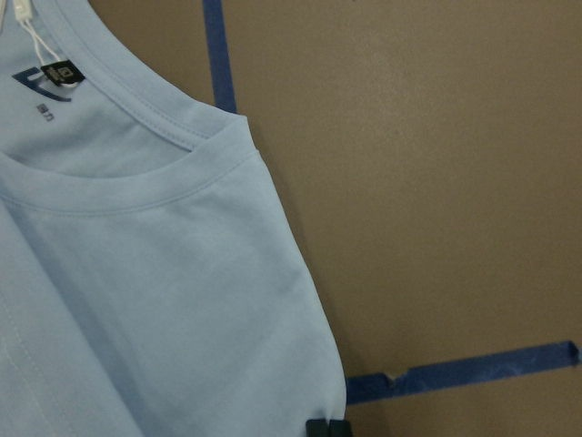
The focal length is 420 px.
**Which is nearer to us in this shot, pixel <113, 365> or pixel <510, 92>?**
pixel <113, 365>

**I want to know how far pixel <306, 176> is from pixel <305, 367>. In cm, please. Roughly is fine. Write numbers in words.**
eight centimetres

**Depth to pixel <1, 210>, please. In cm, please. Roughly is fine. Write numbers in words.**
nineteen centimetres

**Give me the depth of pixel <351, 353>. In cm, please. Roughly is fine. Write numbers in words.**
seventeen centimetres

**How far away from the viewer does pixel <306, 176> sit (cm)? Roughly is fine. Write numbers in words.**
nineteen centimetres

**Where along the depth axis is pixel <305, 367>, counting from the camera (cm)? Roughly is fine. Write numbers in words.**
seventeen centimetres

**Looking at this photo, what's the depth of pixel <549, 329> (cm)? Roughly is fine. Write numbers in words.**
seventeen centimetres

